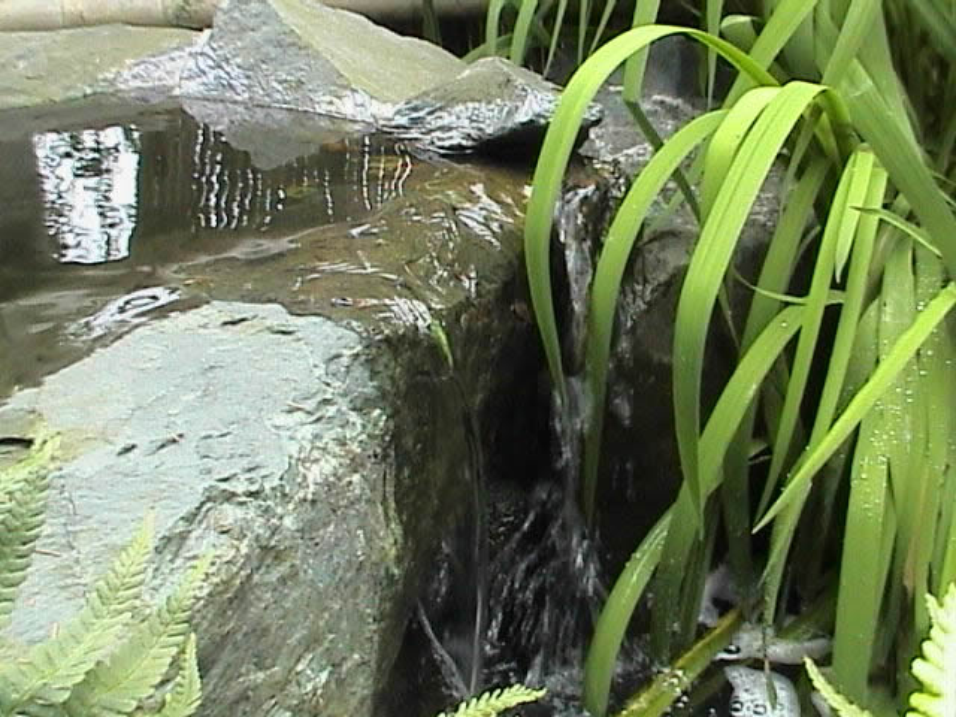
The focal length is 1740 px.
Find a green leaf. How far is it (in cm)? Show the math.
Location: (616, 274)
Edge pixels: (589, 522), (690, 121)
Size in pixels = sqrt((690 - 589)^2 + (522 - 121)^2) = 414 px
Physical size ≈ 27.4 cm
Depth = focal length * physical size / size in pixels = 1740 * 27.4 / 414 = 115.2 cm
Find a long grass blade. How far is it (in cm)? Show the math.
Location: (719, 262)
Edge pixels: (698, 510), (781, 88)
Size in pixels = sqrt((781 - 698)^2 + (510 - 88)^2) = 430 px
Physical size ≈ 26.6 cm
Depth = focal length * physical size / size in pixels = 1740 * 26.6 / 430 = 107.6 cm
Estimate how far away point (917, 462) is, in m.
1.140
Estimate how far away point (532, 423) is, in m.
1.337
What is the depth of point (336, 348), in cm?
100.5
